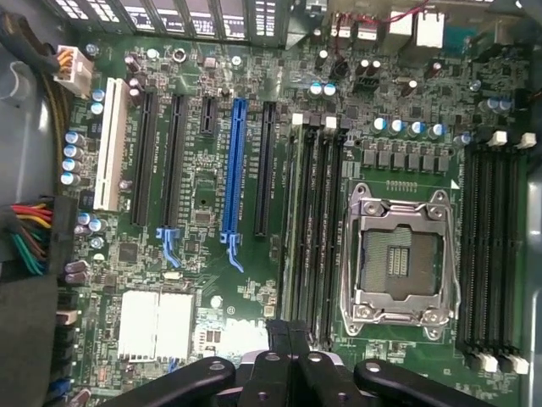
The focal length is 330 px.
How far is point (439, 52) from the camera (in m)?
0.235
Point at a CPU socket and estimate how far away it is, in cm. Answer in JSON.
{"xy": [398, 262], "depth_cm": 22.6}
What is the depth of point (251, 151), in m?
0.229
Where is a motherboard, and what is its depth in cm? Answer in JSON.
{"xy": [268, 184], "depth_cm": 22.7}
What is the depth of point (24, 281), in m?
0.169
